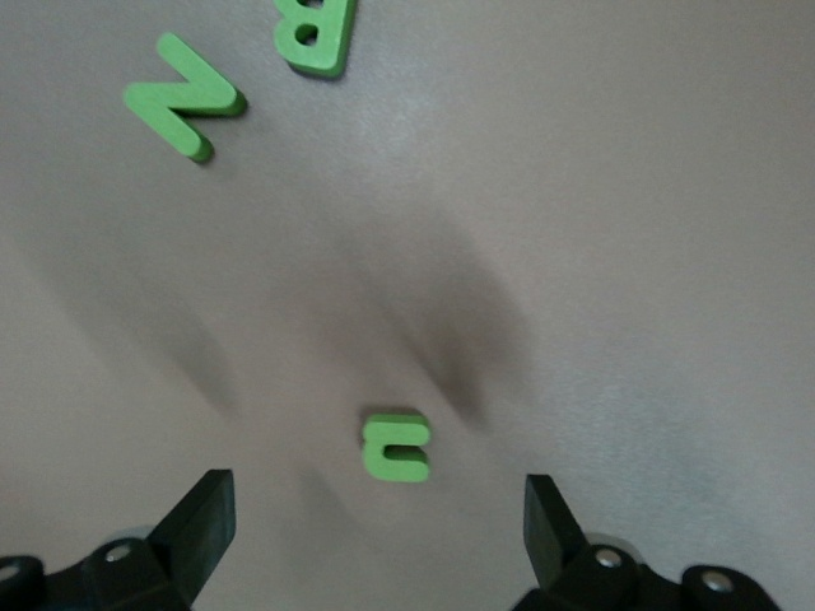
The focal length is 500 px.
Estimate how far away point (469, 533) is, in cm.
19.3
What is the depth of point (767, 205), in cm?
16.6
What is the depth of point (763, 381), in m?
0.176
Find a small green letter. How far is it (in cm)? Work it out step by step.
Location: (396, 446)
Edges: (396, 414), (396, 481)
Size in pixels = 481 - 414 = 67 px
True size ~ 2.5 cm
Distance from the camera = focal length * true size / size in pixels = 500 * 2.5 / 67 = 18.7 cm
